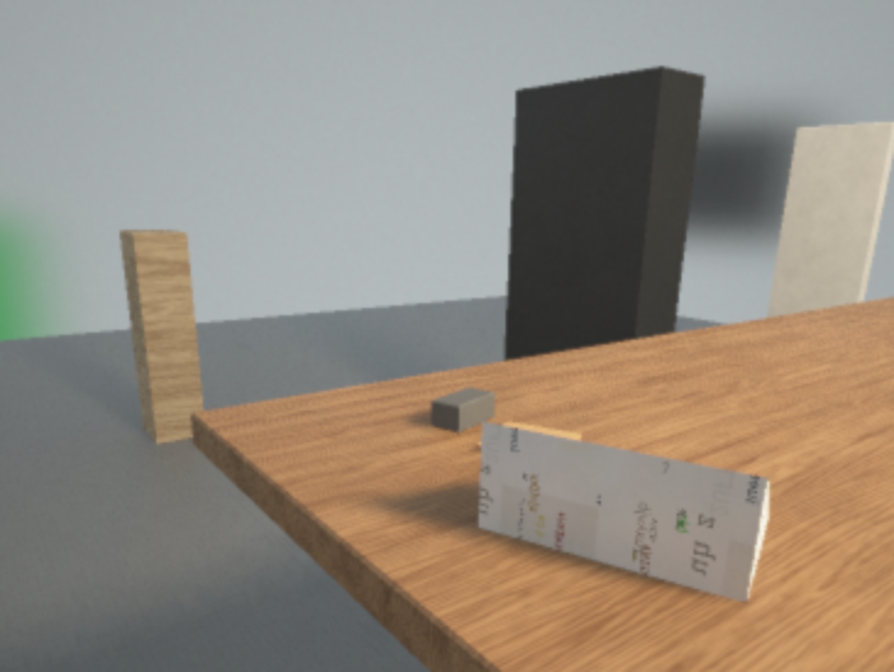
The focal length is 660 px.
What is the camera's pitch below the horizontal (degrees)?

around 11 deg

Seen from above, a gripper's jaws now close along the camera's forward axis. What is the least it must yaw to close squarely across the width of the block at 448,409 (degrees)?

around 53 deg

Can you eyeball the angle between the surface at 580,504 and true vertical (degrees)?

around 0 deg

